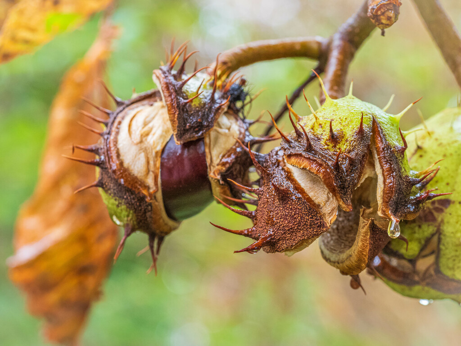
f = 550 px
Quick one: depth of the textured bumpy husk at pixel (333, 179) (millimeters)? Return JSON.
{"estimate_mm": 131}

Say the depth of the brown tree branch at pixel (268, 52). In millimeters, please. Return JSON.
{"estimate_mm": 177}

Determine whether point (445, 43) is positioned farther from the camera than point (293, 218). Return JSON.
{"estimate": true}

Which of these two is further from the camera: point (162, 174), point (49, 21)? Return JSON.
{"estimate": "point (49, 21)"}

Calculate the distance from point (162, 174) to the textured bumpy husk at pixel (333, 179). In millimeters, please. Return JSON.
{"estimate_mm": 50}

In three-dimensional space, how far apart are point (49, 21) and the brown tree branch at pixel (268, 52) (millimeters)? Return JSON.
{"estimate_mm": 89}

